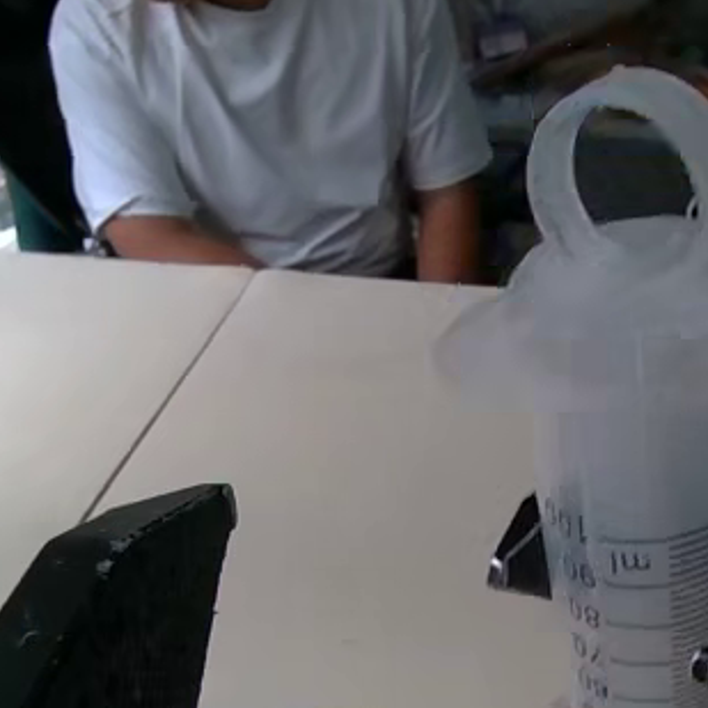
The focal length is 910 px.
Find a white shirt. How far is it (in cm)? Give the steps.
Pixel: (269, 83)
Opposite edges: (74, 167), (457, 57)
Size in the image = sqrt((457 - 74)**2 + (167 - 57)**2) = 398 px
Actual size ~ 40.7 cm
Depth = focal length * actual size / size in the image = 910 * 40.7 / 398 = 93.1 cm
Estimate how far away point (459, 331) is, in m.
0.144
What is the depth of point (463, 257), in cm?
100.1
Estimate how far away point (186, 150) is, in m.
0.902
